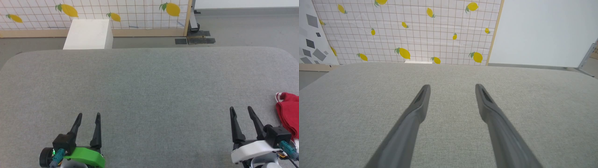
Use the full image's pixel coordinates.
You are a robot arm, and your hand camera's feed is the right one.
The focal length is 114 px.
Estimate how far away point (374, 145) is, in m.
0.17
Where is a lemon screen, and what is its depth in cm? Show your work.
Position in the image: (415, 35)
Edges: (324, 32), (493, 32)
Size in the image = 493 - 324 = 169 px
Physical size ≈ 126.6 cm
Distance from the camera = focal length * physical size / size in the image = 114 * 126.6 / 169 = 85.4 cm
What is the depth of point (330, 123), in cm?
19.7
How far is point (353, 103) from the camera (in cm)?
23.8
